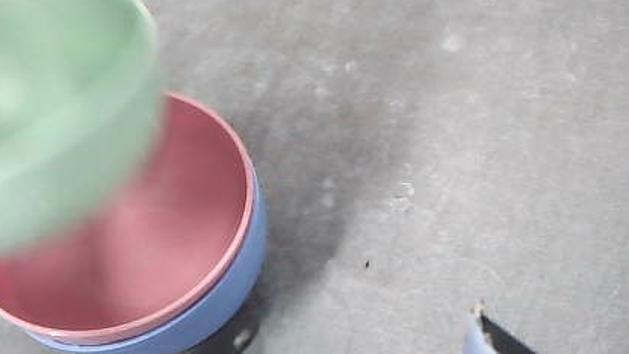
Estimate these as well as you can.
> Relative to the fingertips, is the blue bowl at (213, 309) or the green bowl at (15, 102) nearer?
blue bowl
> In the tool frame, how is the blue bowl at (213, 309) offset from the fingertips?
3.0 inches to the left, 4.1 inches down and 7.3 inches forward
